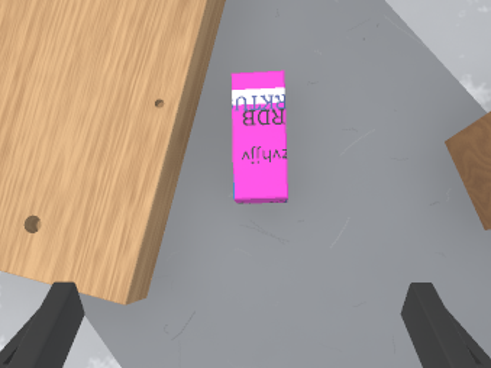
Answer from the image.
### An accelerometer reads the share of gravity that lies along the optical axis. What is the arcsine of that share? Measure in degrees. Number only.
80

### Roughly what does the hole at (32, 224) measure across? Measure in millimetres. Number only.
9

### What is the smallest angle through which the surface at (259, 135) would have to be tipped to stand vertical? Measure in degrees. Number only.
90

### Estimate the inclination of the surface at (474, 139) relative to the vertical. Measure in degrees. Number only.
0

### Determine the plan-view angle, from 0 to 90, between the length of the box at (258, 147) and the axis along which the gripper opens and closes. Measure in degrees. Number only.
89

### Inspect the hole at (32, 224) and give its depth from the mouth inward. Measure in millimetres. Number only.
11

